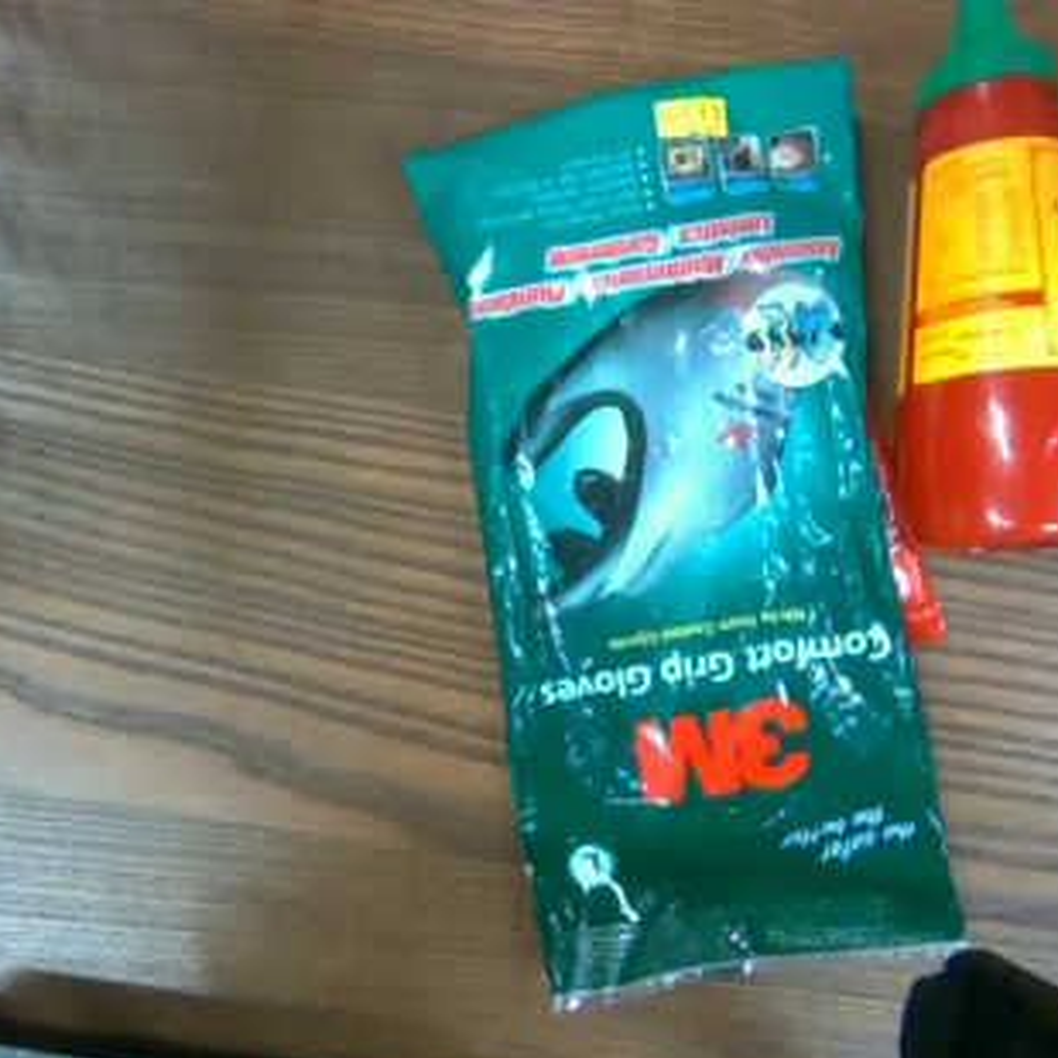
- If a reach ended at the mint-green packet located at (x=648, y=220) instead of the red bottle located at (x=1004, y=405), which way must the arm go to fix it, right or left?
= right
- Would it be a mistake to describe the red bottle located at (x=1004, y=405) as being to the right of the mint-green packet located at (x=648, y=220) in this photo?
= no
